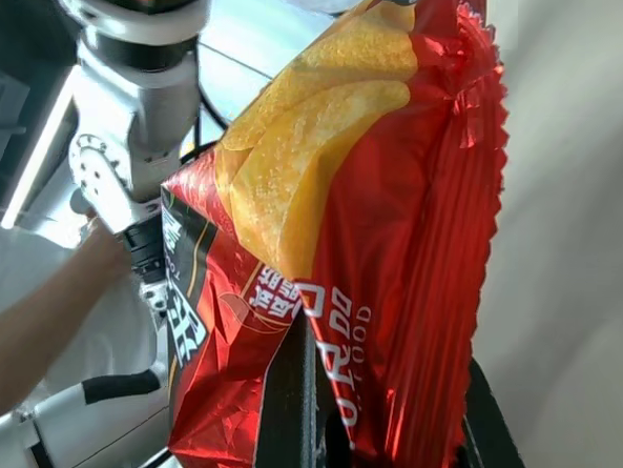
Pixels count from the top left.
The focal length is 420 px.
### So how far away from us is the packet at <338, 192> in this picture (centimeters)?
6.1

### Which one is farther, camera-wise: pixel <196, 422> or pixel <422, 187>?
pixel <196, 422>

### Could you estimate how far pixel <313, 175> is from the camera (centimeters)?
6.1

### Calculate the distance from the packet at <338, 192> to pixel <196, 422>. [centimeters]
7.8

